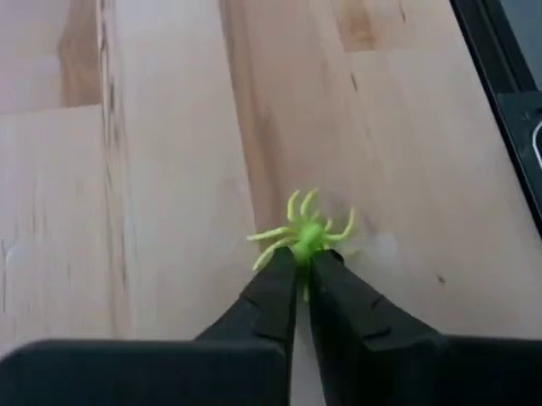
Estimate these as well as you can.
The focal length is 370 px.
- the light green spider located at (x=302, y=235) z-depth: 0.095 metres
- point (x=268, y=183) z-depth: 0.094 metres
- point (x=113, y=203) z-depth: 0.089 metres
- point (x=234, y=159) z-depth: 0.095 metres
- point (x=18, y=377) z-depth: 0.034 metres
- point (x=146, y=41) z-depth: 0.108 metres
